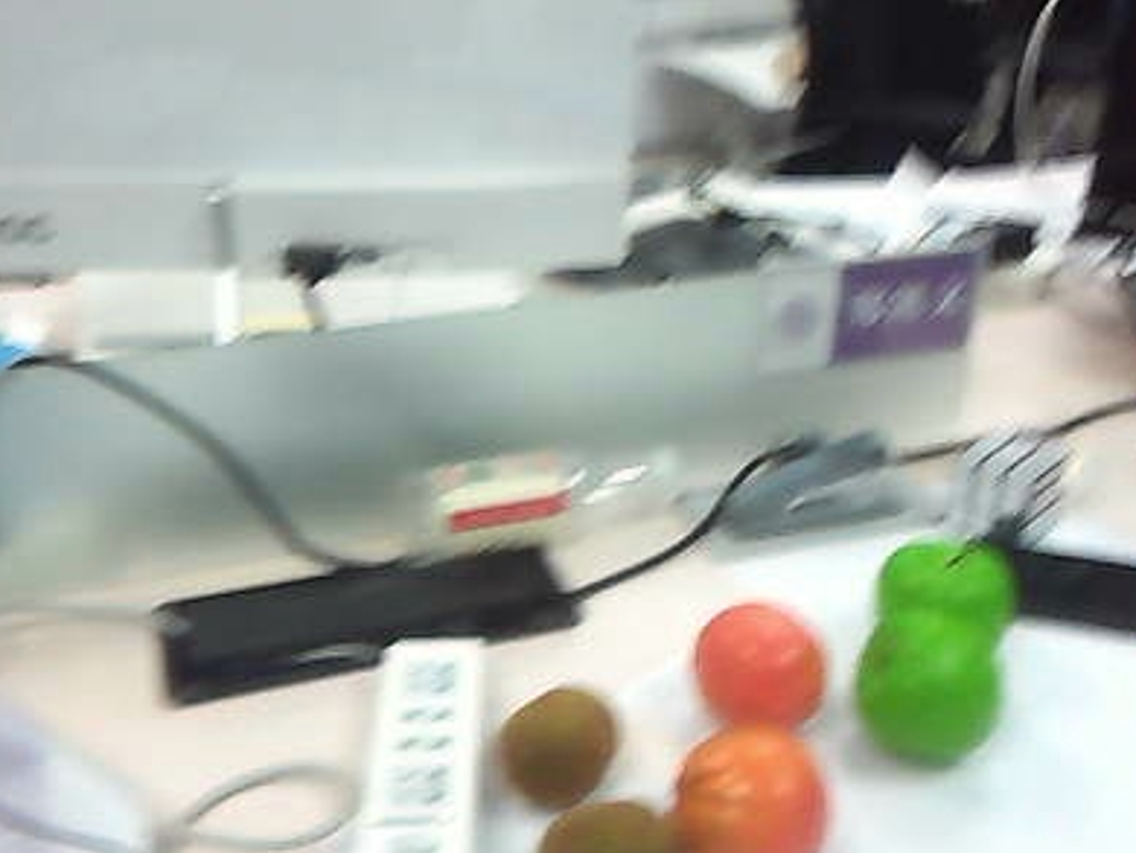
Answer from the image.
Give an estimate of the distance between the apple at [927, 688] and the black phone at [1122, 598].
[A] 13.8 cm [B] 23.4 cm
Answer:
[B] 23.4 cm
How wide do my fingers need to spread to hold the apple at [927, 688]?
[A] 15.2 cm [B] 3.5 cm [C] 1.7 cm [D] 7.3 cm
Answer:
[D] 7.3 cm
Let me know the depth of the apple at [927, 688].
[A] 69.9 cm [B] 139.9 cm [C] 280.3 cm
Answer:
[A] 69.9 cm
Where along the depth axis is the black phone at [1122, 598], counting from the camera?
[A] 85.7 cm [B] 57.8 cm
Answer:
[A] 85.7 cm
